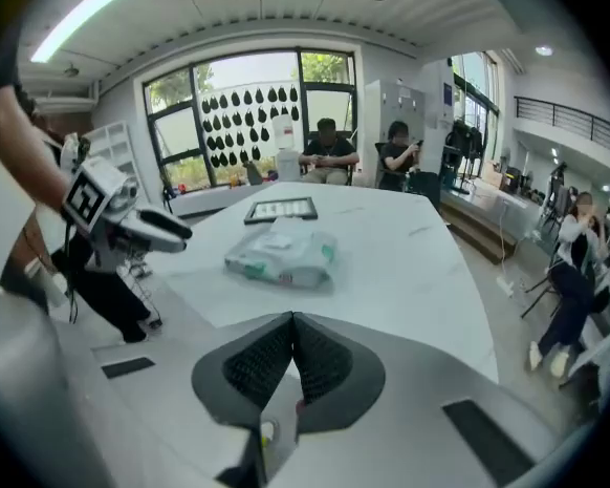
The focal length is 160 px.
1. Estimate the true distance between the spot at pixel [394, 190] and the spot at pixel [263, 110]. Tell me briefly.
2.26 meters
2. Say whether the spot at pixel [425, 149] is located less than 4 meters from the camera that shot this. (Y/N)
Y
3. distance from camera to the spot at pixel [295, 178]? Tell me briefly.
About 2.14 meters.
